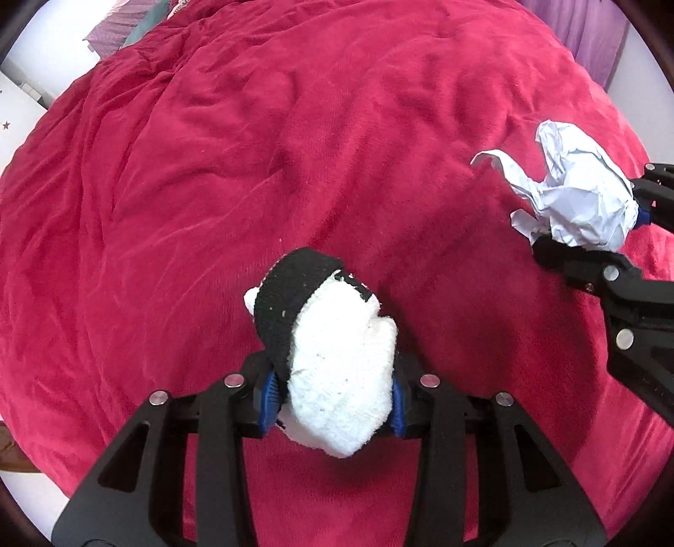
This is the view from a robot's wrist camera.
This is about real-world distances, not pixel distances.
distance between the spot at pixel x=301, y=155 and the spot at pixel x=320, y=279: 8.9 cm
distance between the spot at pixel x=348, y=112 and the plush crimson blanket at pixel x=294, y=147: 4.2 cm
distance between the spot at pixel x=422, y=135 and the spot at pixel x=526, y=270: 9.7 cm
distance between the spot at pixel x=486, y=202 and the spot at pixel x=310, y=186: 9.6 cm
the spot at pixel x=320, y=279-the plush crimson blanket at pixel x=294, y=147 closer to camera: The spot at pixel x=320, y=279
